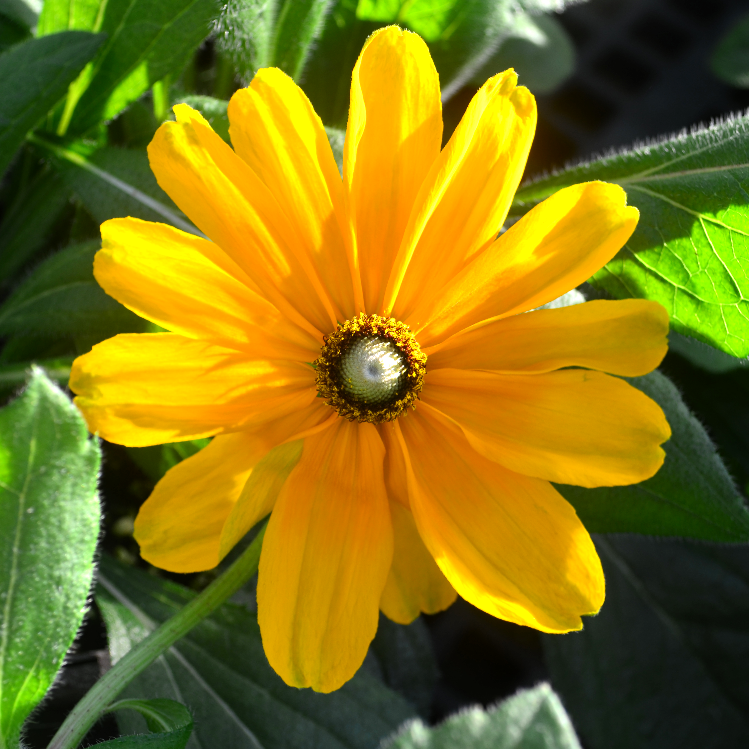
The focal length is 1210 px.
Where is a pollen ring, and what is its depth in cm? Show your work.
Location: (371, 369)
Endpoints: (318, 390), (420, 348)
Size in the image = sqrt((420 - 318)**2 + (390 - 348)**2) = 110 px
True size ~ 1.8 cm
Distance from the camera = focal length * true size / size in the image = 1210 * 1.8 / 110 = 19.8 cm
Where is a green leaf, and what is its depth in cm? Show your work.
Location: (118, 186)
Endpoints: (34, 141), (201, 235)
Size in the image = sqrt((201 - 34)**2 + (235 - 141)**2) = 192 px
True size ~ 3.7 cm
Distance from the camera = focal length * true size / size in the image = 1210 * 3.7 / 192 = 23.3 cm
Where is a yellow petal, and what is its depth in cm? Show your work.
Location: (388, 147)
Endpoints: (370, 311), (401, 31)
Size in the image = sqrt((401 - 370)**2 + (311 - 31)**2) = 282 px
True size ~ 4.3 cm
Distance from the camera = focal length * true size / size in the image = 1210 * 4.3 / 282 = 18.5 cm
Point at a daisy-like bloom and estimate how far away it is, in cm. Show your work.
Location: (376, 359)
Endpoints: (268, 72), (497, 616)
Size in the image = sqrt((497 - 268)**2 + (616 - 72)**2) = 590 px
True size ~ 9.0 cm
Distance from the camera = focal length * true size / size in the image = 1210 * 9.0 / 590 = 18.5 cm
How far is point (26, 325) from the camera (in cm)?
24.0
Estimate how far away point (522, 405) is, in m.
0.19
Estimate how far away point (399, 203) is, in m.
0.19
